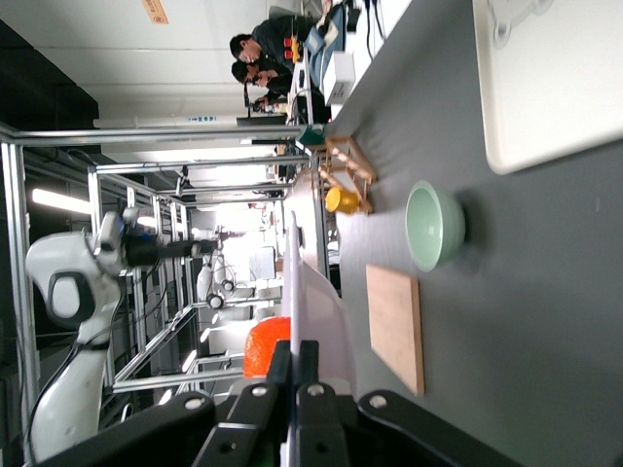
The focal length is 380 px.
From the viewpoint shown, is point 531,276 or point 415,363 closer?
point 531,276

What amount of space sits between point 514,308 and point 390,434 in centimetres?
43.7

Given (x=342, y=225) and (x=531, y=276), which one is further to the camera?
(x=342, y=225)

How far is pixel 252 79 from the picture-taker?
3504mm

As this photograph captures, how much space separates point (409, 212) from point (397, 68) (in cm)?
34.1

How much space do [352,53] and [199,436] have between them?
47.47 inches

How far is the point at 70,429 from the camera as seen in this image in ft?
2.417

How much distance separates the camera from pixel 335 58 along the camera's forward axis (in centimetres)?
114.7

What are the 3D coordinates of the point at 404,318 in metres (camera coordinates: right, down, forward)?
(0.192, 0.180, 0.806)

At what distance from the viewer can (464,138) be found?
553mm

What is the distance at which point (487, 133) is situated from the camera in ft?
1.557

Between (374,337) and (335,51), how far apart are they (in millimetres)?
895

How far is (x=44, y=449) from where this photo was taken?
28.54 inches

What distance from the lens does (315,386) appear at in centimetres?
11.9

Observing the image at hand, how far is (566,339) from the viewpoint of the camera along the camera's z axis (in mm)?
389

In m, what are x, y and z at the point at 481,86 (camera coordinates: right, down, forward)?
(0.214, -0.191, 0.480)

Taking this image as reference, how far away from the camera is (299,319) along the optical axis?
166mm

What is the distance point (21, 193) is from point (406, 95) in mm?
1429

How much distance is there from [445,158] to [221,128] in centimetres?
105.3

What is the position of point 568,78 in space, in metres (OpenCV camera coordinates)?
(0.246, -0.152, 0.362)

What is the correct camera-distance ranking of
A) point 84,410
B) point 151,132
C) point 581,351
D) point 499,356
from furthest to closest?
1. point 151,132
2. point 84,410
3. point 499,356
4. point 581,351

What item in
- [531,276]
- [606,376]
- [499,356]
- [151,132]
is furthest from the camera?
[151,132]

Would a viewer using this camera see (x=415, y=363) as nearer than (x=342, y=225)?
Yes
